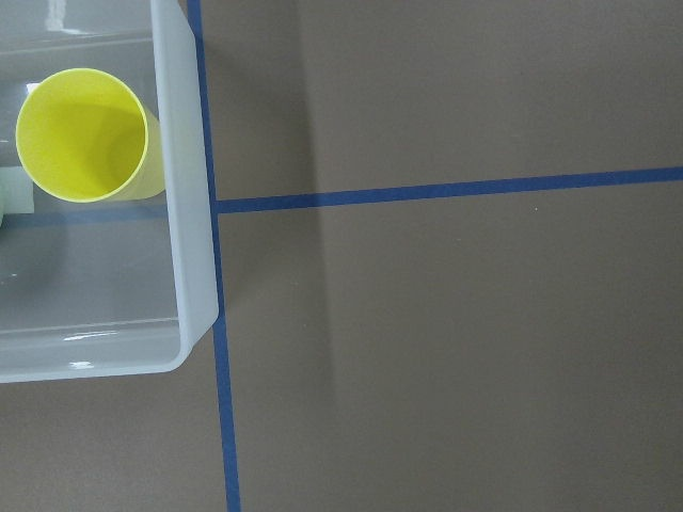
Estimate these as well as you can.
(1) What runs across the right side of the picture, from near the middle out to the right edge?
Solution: It is a straight blue line that looks like tape.
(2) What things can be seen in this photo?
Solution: Yellow cup, clear plastic bin, blue lines, brown surface
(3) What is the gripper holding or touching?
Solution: No gripper is visible in the photo, and nothing is seen being held.
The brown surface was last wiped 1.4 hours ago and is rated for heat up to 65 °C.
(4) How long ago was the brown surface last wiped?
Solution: The brown surface was last wiped 1.4 hours ago.
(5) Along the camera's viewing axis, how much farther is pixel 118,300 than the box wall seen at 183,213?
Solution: 7.9 centimetres.
